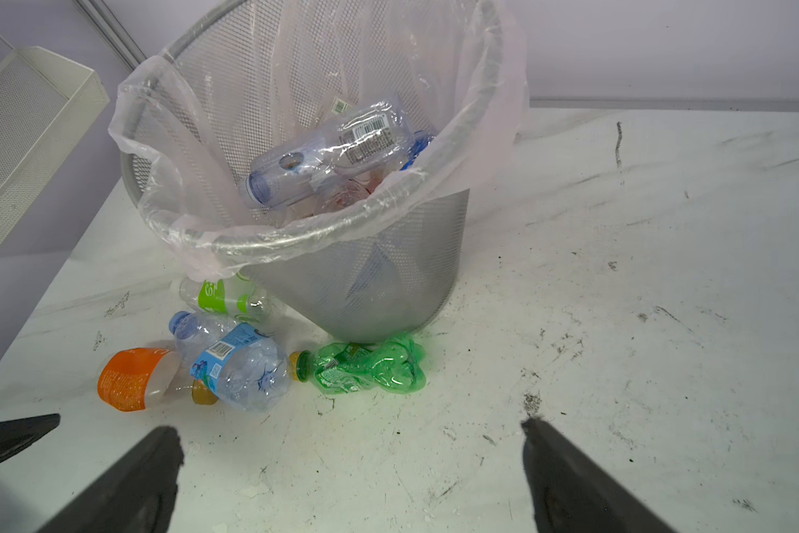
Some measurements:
From the camera's view, which of the two is not the leftmost: the all-green bottle at (343,367) or the green label at (211,295)?
the all-green bottle
Which direction, left or right in the image, do you nudge the all-green bottle at (343,367) to move it nearer the green label at (211,295)?
left
